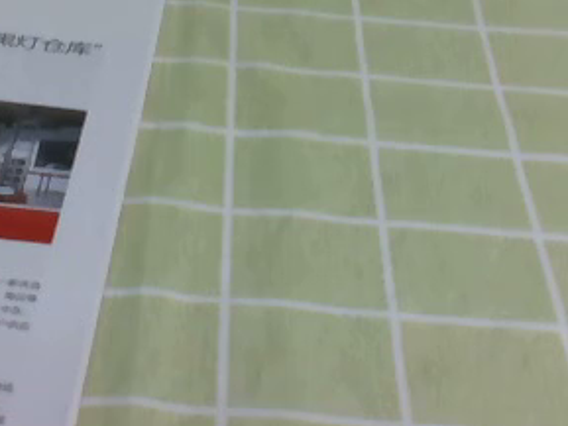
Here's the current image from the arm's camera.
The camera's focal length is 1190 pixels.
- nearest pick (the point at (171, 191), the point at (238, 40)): the point at (171, 191)
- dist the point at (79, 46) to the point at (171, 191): 83 millimeters
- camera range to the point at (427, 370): 334 millimeters
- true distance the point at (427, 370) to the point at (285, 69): 142 millimeters
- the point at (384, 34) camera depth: 459 millimeters
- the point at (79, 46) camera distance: 426 millimeters
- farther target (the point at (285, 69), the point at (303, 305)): the point at (285, 69)
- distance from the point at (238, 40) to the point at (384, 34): 57 millimeters
